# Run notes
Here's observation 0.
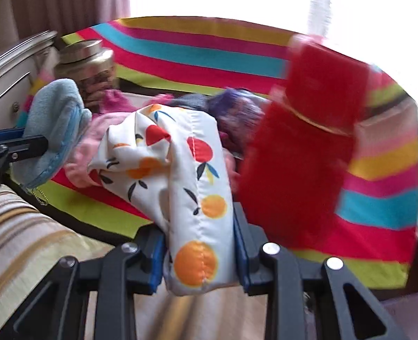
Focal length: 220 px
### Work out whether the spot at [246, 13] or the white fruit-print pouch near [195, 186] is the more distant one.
The spot at [246, 13]

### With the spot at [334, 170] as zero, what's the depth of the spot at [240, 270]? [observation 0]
Approx. -95 mm

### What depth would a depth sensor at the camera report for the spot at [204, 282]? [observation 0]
Approx. 81 mm

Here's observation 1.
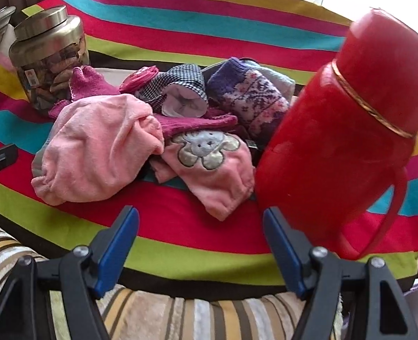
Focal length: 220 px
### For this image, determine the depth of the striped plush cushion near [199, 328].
Approx. 120 mm

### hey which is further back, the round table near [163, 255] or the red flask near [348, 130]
The round table

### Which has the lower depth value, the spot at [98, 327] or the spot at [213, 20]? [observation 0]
The spot at [98, 327]

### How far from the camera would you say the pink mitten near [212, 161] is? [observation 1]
Approx. 223 mm

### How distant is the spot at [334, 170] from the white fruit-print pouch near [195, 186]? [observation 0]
Approx. 145 mm

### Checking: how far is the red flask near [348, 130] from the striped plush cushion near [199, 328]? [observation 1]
Approx. 168 mm

